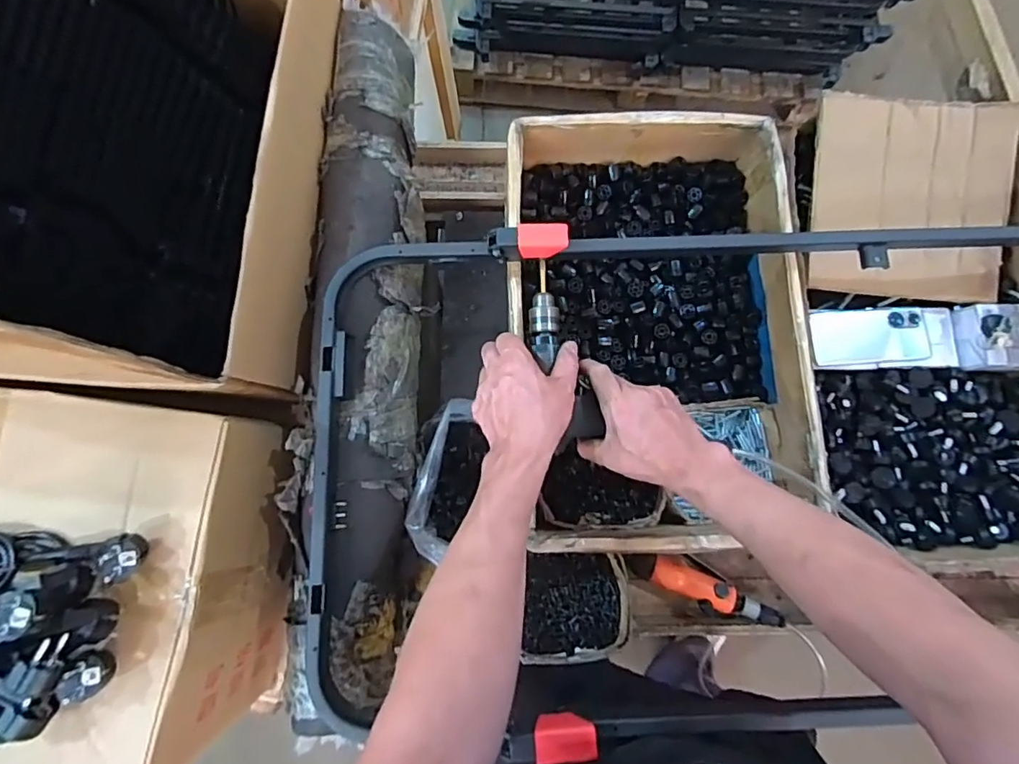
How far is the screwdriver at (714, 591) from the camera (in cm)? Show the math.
Edge pixels: (625, 555), (786, 625)
True span across the line of sight ~ 24.2 cm
Span in pixels = sqrt((786 - 625)**2 + (625 - 555)**2) = 176 px
Focal length ~ 540 px
Distance = focal length * true span / span in pixels = 540 * 24.2 / 176 = 74.2 cm
